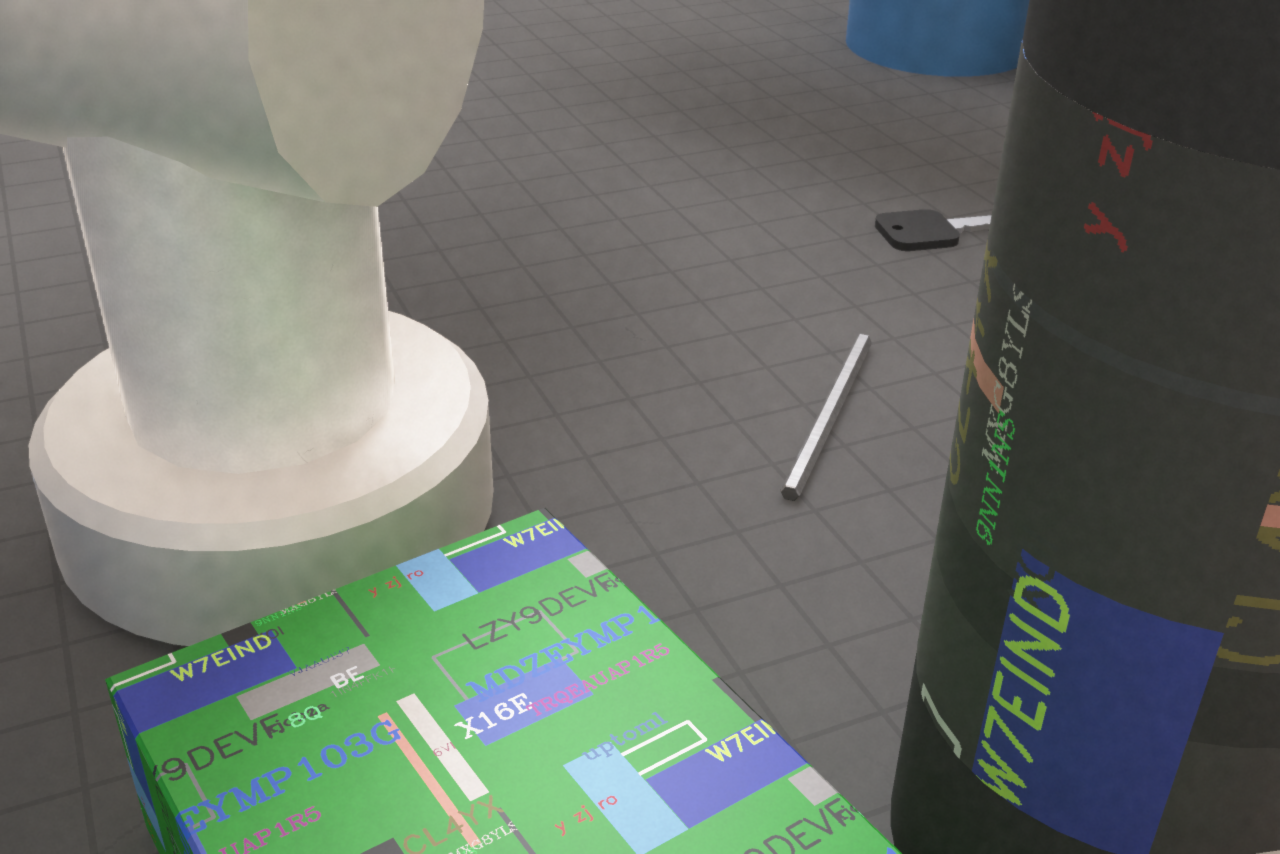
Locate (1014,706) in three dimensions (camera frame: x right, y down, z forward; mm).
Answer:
(57, 42, 206)

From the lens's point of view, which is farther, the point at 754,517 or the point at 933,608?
the point at 754,517

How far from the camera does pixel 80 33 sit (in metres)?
0.231

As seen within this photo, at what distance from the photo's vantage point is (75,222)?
0.476 meters

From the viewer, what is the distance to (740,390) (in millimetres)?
390

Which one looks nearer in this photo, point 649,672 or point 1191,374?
point 1191,374

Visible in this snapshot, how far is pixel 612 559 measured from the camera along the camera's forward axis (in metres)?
0.326

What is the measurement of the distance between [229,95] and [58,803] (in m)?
0.140

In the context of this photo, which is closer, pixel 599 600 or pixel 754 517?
pixel 599 600

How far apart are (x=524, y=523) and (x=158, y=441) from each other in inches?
3.40

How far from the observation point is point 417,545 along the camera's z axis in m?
0.300

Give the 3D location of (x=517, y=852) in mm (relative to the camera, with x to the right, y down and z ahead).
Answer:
(-19, 64, 205)

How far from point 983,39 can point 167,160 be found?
1.462 feet

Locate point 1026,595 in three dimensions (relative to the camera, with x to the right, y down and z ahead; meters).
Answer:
(0.056, 0.024, 0.196)

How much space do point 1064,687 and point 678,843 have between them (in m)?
0.062

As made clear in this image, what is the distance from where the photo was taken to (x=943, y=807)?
9.07 inches

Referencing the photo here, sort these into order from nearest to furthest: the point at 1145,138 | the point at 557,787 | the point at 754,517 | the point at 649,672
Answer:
the point at 1145,138 < the point at 557,787 < the point at 649,672 < the point at 754,517

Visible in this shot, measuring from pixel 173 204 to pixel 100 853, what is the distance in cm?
12.2

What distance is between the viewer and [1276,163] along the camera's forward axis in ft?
0.483

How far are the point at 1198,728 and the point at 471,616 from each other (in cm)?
12.4

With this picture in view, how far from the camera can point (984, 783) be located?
0.218 meters

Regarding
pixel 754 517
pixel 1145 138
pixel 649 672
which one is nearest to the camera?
pixel 1145 138

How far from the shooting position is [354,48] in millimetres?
245
